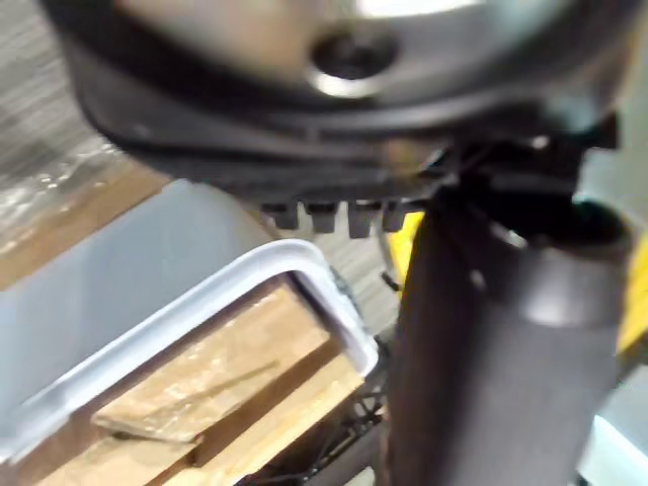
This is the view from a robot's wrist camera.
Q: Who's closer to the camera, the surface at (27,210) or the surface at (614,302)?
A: the surface at (614,302)
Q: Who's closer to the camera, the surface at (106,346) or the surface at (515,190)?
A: the surface at (515,190)
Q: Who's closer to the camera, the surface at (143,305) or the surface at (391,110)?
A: the surface at (391,110)
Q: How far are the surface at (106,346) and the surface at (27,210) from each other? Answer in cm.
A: approximately 53.1 centimeters
